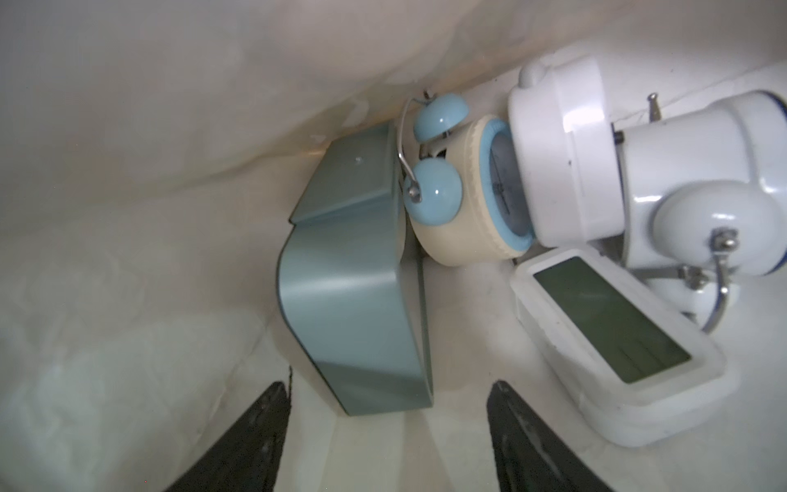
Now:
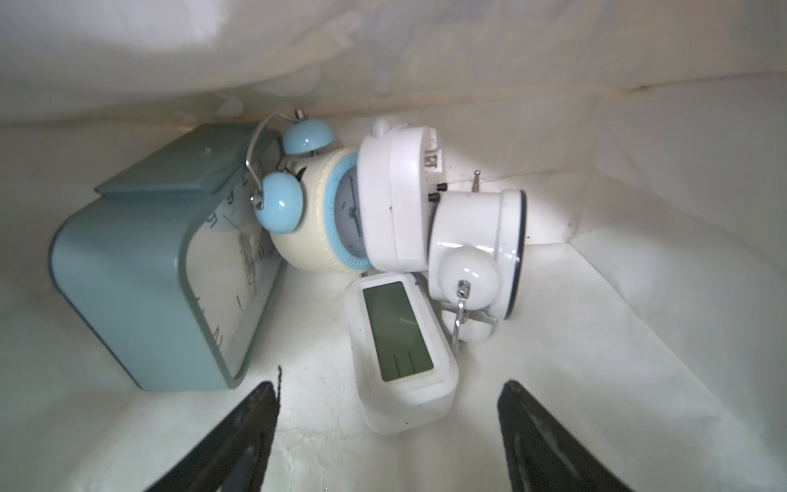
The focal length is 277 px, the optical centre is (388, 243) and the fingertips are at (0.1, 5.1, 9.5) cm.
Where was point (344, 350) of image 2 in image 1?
[525, 349]
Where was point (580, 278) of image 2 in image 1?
out of view
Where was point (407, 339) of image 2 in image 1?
[628, 326]
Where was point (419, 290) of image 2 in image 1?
[611, 262]
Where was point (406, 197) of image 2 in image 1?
[590, 144]
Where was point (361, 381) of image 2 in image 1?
[590, 386]
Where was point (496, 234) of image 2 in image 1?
[749, 155]
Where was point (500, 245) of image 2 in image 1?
[761, 169]
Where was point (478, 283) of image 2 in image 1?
[747, 226]
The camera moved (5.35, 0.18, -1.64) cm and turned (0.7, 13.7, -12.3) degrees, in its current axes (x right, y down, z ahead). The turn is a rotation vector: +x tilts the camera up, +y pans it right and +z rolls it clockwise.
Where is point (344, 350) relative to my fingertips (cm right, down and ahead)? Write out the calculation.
In image 1: (525, 349)
Lens distortion: small
Corrected for the turn = (525, 349) rotated by (-0.7, -13.7, 12.3) degrees = (427, 363)
Disparity in x = 427 - 344 = 83 px
Pixels from centre = 427 - 388 = 39 px
Depth = (focal length · move right - pixels from centre · move ahead) / disparity = (277 · 5.35 - 39 · (-1.64)) / 83 = (1481.95 - (-63.96)) / 83 = 1545.91 / 83 = 18.6 cm
Right of the camera ≈ -3.0 cm
Down from the camera ≈ 6.7 cm
From the fingertips = (right, down, depth) - fingertips = (-3.0, 6.7, 18.6) - (0.1, 5.1, 9.5) = (-3.1, 1.6, 9.1) cm
Would the fingertips close on that exact spot? no
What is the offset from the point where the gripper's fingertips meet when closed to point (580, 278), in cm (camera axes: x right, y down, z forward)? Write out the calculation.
In image 1: out of view, so can't triangulate
Estimated depth ≈ 20.4 cm
Right of the camera ≈ 14.2 cm
Down from the camera ≈ 2.4 cm
From the fingertips = (right, down, depth) - fingertips = (14.2, 2.4, 20.4) - (0.1, 5.1, 9.5) = (14.1, -2.7, 10.9) cm
Would the fingertips close on that exact spot? no
